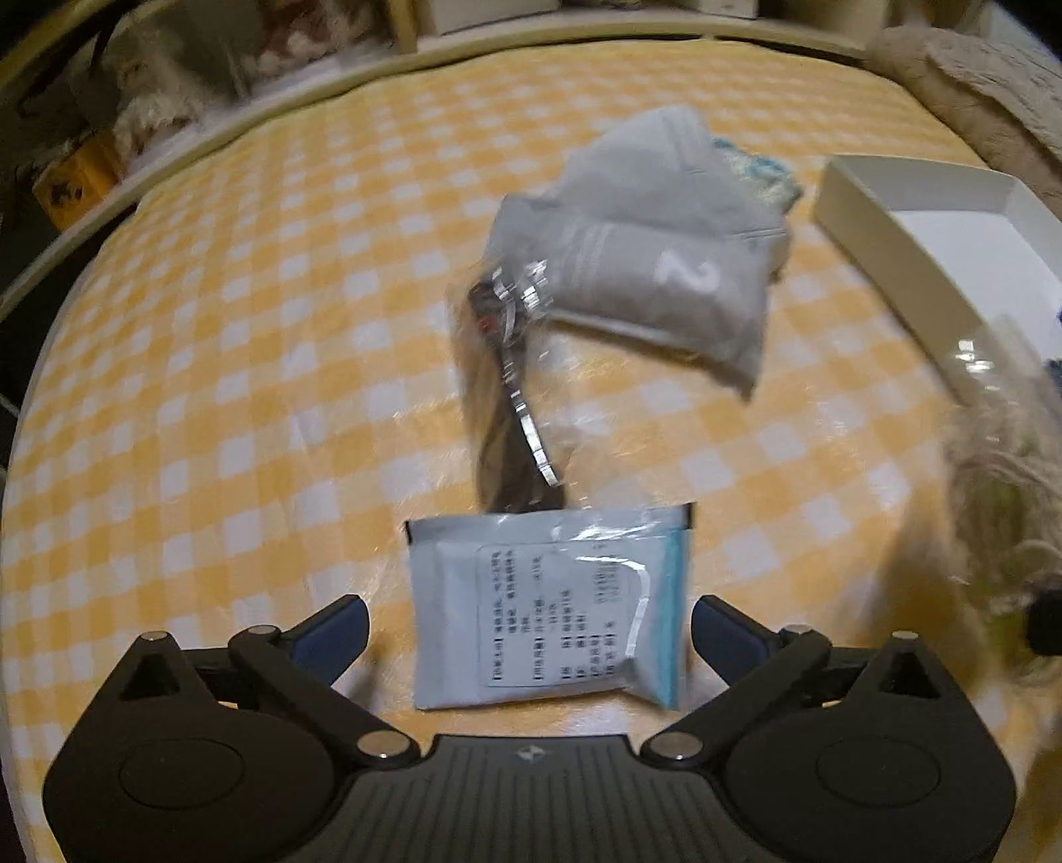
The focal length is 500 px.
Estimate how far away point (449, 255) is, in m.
0.243
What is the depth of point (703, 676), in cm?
15.8
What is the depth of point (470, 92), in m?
0.327
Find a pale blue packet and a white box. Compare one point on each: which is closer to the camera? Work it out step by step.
Pale blue packet: at (551, 611), depth ≈ 15.0 cm
White box: at (890, 253), depth ≈ 20.0 cm
Compare the depths: 15.0 < 20.0
Closer to the camera: pale blue packet
